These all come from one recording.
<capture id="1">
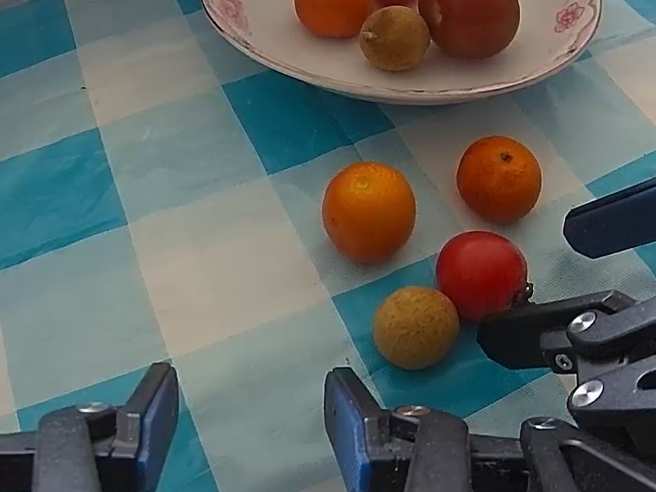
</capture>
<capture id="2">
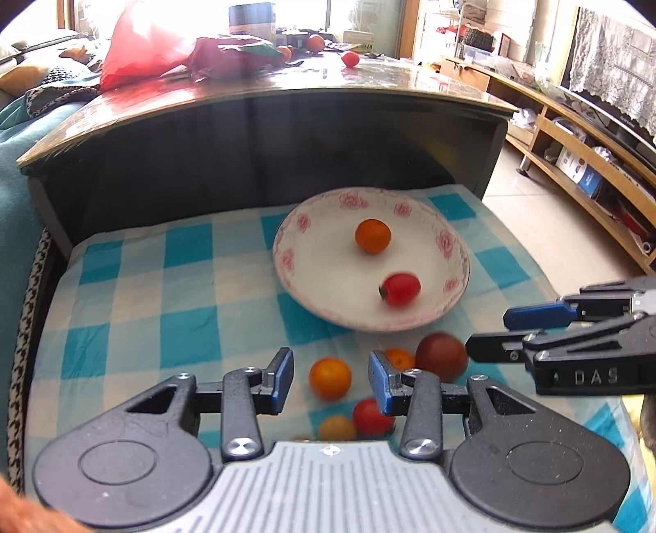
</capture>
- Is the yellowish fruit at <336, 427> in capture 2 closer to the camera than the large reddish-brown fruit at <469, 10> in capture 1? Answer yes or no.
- Yes
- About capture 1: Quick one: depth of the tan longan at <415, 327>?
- 172 millimetres
